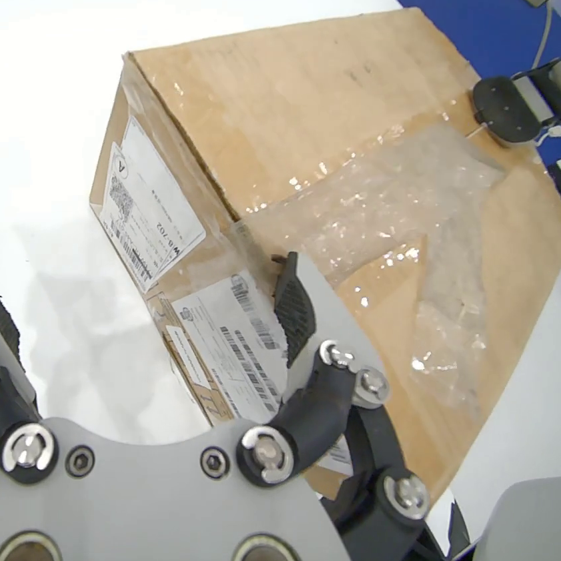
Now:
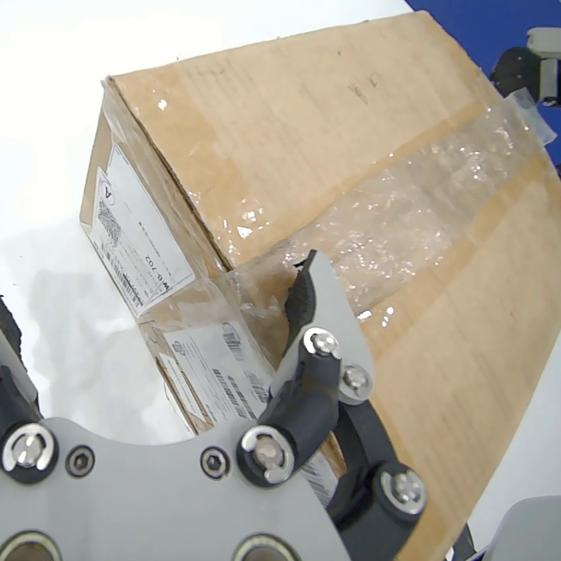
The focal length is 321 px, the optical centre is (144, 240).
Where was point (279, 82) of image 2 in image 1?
[282, 64]
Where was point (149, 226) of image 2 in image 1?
[162, 193]
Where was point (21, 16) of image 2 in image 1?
[32, 10]
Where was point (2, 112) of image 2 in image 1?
[15, 99]
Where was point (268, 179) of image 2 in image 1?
[272, 146]
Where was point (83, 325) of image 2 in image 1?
[92, 301]
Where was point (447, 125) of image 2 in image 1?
[436, 110]
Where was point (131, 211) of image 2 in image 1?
[144, 182]
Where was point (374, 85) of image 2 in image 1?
[368, 71]
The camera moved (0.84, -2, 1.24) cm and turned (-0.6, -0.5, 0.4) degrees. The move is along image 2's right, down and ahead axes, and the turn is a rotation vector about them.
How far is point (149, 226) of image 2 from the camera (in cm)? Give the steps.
Match in image 1: (162, 193)
Lens distortion: small
Corrected for the turn = (162, 193) rotated by (0.6, 0.5, -0.4) degrees = (165, 189)
Shift in y = 189 - 226 = -37 px
Pixels from centre = 189 - 240 = -51 px
Depth = (focal length * move down - pixels from centre * move ahead) / shift = (321 * (-2) - (-51) * 1.24) / (-37) = (-642 - (-63.24)) / (-37) = -578.76 / (-37) = 15.6 cm
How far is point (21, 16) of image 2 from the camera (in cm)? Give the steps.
Match in image 1: (32, 10)
Lens distortion: too large to triangulate
Depth by eye: about 33.5 cm
